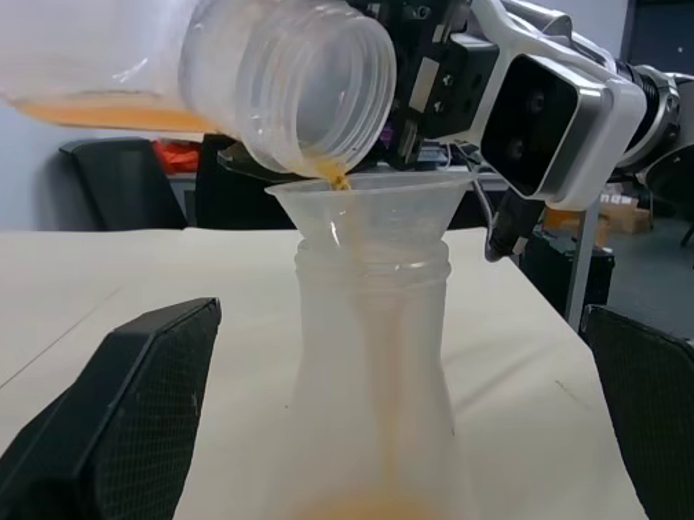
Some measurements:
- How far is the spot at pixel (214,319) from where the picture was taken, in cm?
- 10.0 cm
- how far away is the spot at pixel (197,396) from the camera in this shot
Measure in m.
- 0.088 m
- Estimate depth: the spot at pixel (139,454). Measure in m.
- 0.066 m
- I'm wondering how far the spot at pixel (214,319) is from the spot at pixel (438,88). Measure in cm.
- 11.6 cm
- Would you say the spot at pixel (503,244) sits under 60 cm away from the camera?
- yep
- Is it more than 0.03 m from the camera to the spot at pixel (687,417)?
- yep
